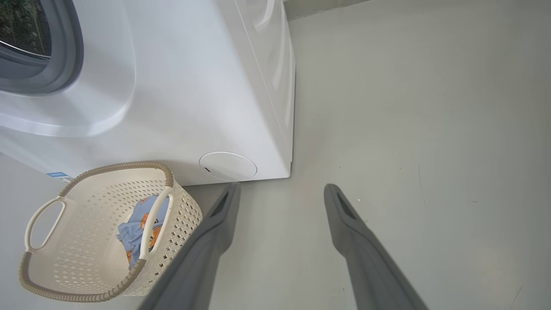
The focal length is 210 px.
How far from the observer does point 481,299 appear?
248mm

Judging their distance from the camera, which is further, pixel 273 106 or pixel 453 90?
pixel 453 90

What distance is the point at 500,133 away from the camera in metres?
0.357

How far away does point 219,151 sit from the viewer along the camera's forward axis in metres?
0.346

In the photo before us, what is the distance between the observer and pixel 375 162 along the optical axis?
0.397 m

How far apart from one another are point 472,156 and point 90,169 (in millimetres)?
737

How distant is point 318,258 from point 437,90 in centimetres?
43.0

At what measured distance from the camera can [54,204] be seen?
390 mm

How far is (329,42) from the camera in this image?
65.4 centimetres

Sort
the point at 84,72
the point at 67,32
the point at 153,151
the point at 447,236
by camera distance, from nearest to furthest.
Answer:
the point at 67,32, the point at 84,72, the point at 447,236, the point at 153,151

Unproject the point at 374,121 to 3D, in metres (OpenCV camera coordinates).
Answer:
(0.213, -0.070, 0.449)

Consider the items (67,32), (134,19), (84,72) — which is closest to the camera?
(134,19)

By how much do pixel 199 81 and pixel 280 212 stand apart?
0.882ft

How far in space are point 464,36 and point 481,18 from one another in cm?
9.7

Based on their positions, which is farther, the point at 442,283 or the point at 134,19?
the point at 442,283

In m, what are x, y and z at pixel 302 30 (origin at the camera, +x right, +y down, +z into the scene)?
(0.098, -0.439, 0.744)

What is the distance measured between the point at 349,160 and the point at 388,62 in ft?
1.018

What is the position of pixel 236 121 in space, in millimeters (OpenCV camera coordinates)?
(-52, -44, 282)

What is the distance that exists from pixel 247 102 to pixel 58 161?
0.447 metres

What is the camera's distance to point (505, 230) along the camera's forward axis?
28.0cm

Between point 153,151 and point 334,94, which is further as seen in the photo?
point 334,94

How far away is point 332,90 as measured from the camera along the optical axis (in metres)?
0.537

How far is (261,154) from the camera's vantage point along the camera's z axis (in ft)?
1.136
